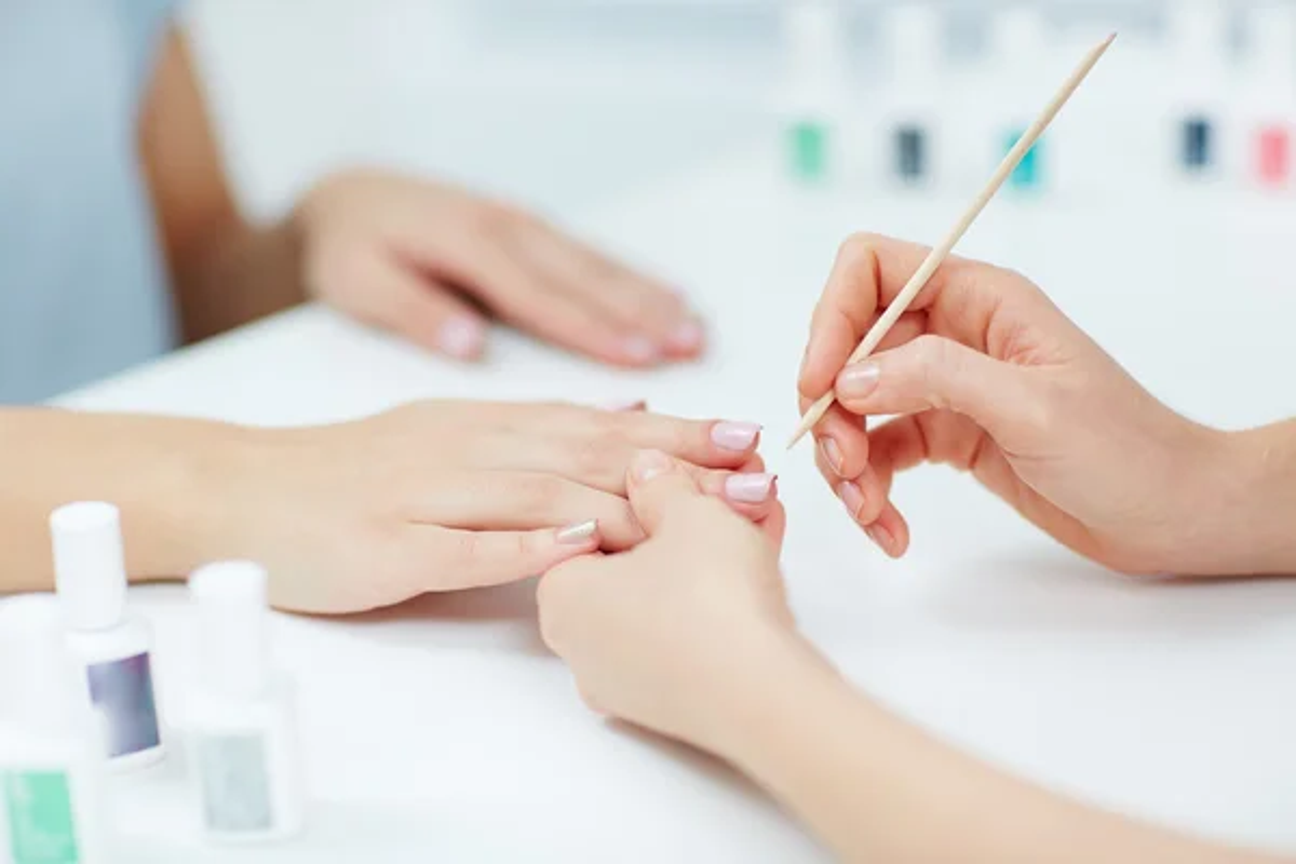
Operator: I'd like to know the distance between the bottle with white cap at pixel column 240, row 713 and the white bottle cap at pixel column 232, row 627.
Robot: 25 mm
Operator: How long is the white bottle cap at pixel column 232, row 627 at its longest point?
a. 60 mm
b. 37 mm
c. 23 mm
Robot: b.
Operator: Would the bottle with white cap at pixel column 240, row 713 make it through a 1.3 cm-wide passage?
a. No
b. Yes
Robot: a.
